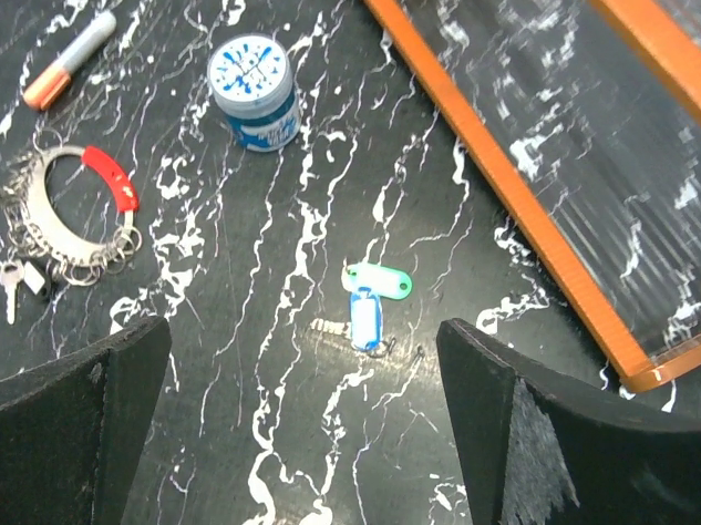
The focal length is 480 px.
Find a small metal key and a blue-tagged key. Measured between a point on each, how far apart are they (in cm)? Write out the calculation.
Small metal key: at (10, 270), depth ~ 40.8 cm
Blue-tagged key: at (366, 304), depth ~ 36.6 cm
Gap across the image ~ 30.2 cm
Depth gap = 40.8 - 36.6 = 4.2 cm
Total distance = sqrt(gap across the image**2 + depth gap**2) = sqrt(30.2**2 + 4.2**2) = 30.5 cm
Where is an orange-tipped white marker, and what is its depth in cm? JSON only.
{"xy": [53, 80], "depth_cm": 44.2}
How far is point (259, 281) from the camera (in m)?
0.386
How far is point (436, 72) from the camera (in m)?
0.402
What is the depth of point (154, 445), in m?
0.356
